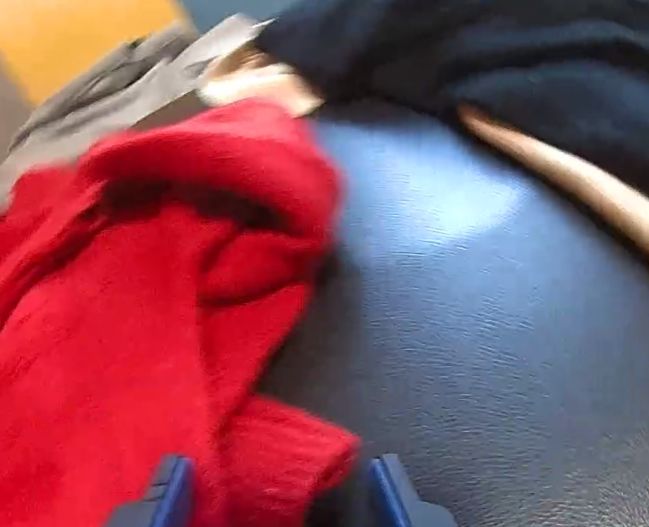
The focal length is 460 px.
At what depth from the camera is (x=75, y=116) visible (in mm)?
769

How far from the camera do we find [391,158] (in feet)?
0.754

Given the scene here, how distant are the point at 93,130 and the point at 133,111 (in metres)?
0.090

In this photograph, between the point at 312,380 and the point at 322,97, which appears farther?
the point at 322,97

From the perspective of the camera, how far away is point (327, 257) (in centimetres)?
19.8

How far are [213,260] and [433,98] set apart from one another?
0.508ft

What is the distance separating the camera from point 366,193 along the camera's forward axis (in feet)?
0.711

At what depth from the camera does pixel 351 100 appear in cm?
29.2

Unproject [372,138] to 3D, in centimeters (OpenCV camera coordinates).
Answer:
(2.7, -6.9, 24.8)

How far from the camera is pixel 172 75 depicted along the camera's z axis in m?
0.717

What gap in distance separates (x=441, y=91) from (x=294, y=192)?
127mm

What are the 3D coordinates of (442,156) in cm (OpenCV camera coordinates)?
(5.8, -5.4, 21.9)

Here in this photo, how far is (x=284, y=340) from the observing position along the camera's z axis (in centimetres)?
17.5

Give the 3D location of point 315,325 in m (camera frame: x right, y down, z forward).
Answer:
(-0.003, 0.024, 0.176)

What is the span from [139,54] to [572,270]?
85.4 centimetres

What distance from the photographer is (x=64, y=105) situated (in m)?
0.812

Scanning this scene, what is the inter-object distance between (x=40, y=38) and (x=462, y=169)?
3.075 feet

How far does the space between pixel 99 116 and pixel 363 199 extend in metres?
0.726

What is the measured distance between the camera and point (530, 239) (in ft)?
0.552
